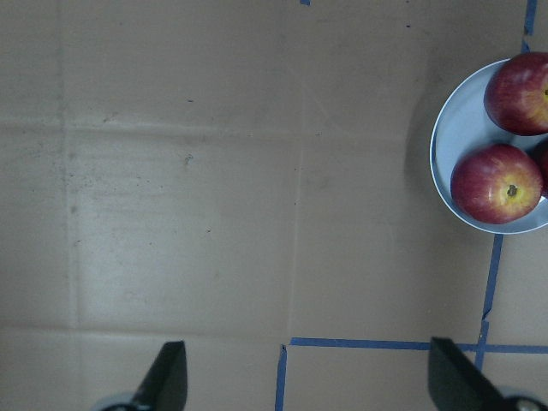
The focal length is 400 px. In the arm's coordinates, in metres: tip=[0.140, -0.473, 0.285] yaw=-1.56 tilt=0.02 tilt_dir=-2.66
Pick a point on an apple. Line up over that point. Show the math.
Apple: pixel (516, 92)
Where the gripper would land: (285, 229)
Error right in the image ≈ 0.211 m
Error up in the image ≈ 0.134 m
Image right, in the arm's axes = (cos(yaw), sin(yaw)) = (cos(-1.56), sin(-1.56)) = (0.011, -1.000)
Image up, in the arm's axes = (-sin(yaw), cos(yaw)) = (1.000, 0.011)
Move = error right × image right + error up × image up = 0.211 × (0.011, -1.000) + 0.134 × (1.000, 0.011) = (0.136, -0.210) m
Target = tip + move = (0.140, -0.473) + (0.136, -0.210) = (0.276, -0.683) m
Length of the move = √(0.136² + (-0.210)²) = 0.250 m
Already lined up (within 0.02 m)? 0.250 ≥ 0.02, so no
